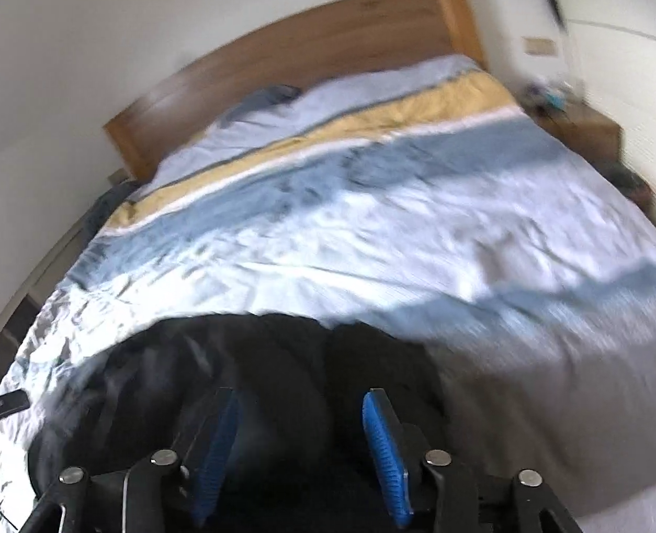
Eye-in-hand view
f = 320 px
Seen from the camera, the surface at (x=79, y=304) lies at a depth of 76.1 cm.
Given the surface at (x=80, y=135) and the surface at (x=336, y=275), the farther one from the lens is the surface at (x=80, y=135).
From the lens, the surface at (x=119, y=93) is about 126.7 cm away.
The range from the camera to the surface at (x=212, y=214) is 82.5 cm.
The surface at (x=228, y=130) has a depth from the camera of 120.1 cm.
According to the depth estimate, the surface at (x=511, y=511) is 5.1 cm from the camera.
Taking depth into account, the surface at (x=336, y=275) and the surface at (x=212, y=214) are 50.8 cm apart.
